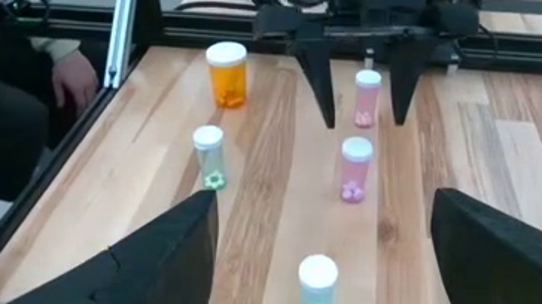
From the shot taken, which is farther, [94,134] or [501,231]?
[94,134]

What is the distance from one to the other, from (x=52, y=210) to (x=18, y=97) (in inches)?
20.41

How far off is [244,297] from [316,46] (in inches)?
8.09

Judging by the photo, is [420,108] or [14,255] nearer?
[14,255]

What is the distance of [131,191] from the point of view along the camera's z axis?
474 millimetres

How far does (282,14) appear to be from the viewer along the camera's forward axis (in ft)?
1.196

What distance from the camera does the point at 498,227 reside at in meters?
0.082

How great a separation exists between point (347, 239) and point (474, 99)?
27.2 cm

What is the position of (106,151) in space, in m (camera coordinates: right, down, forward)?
(-0.176, -0.001, 0.520)

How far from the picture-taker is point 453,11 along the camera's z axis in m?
0.385

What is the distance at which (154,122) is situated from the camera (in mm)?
557

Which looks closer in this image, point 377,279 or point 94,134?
point 377,279

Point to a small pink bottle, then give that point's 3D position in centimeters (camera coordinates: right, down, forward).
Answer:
(367,94), at (10.3, -6.2, 51.1)

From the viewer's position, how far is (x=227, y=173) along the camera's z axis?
49.1cm

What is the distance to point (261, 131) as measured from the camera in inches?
21.22

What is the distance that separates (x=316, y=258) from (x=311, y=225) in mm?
103

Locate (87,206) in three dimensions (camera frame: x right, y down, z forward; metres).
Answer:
(-0.174, 0.051, 0.462)

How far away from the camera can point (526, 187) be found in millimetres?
467
